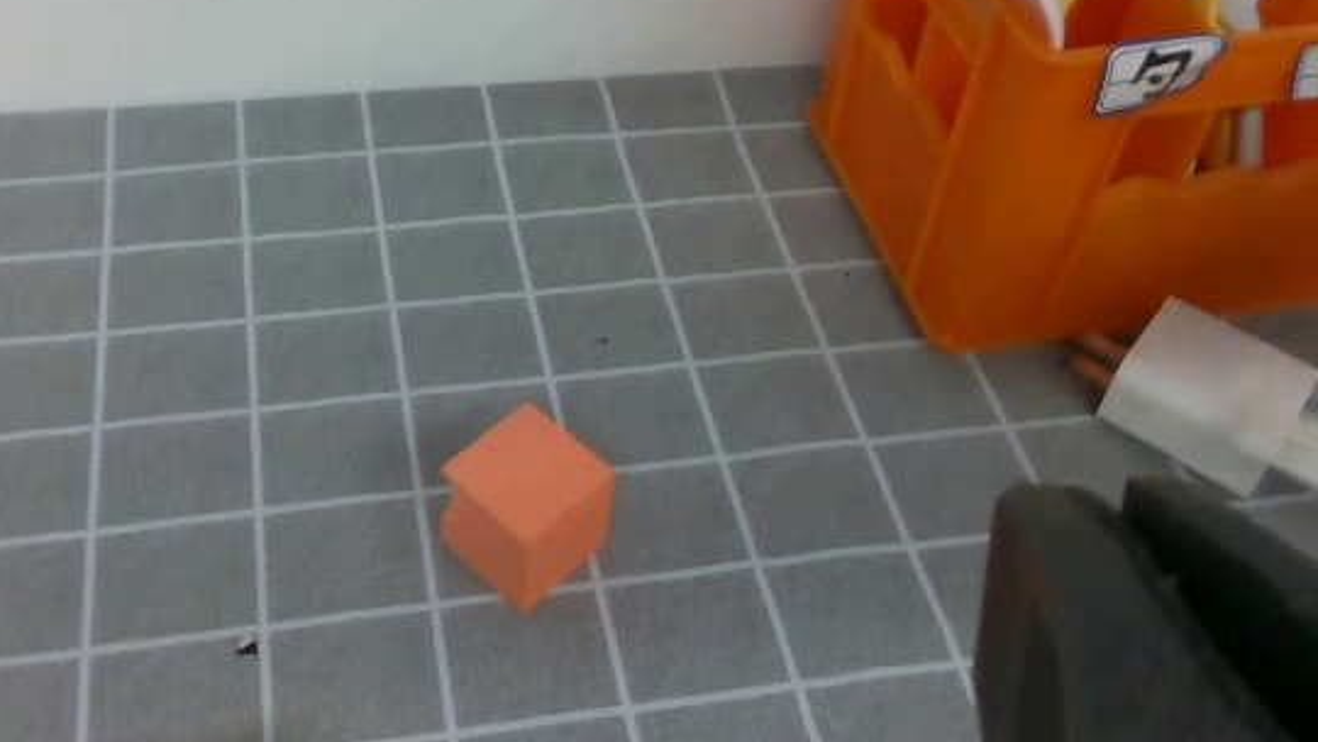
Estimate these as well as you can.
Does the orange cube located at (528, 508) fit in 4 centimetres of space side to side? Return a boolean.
False
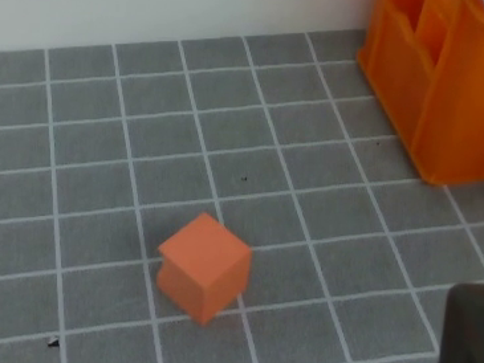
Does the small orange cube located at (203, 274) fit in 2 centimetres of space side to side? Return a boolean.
False
